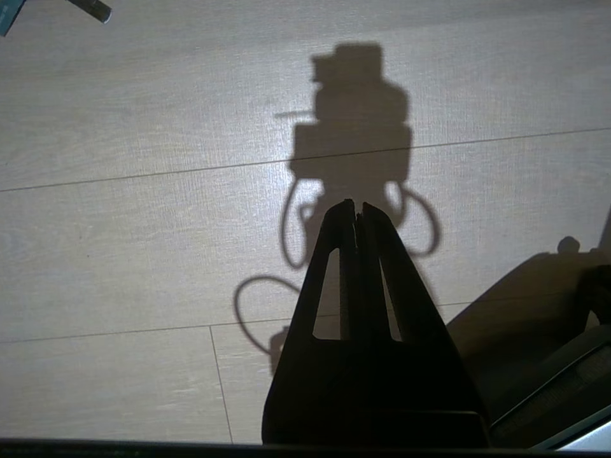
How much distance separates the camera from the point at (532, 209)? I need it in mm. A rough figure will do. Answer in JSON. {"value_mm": 473}
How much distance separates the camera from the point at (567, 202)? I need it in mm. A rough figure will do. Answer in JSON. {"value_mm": 470}
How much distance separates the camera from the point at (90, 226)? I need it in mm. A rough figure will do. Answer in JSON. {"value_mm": 509}
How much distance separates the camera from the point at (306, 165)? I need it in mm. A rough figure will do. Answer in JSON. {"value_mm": 474}
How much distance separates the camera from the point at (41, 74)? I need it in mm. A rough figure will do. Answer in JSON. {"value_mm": 466}
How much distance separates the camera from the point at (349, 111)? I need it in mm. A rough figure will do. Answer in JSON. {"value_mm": 457}
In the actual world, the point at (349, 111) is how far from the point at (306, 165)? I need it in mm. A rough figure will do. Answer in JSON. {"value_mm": 76}
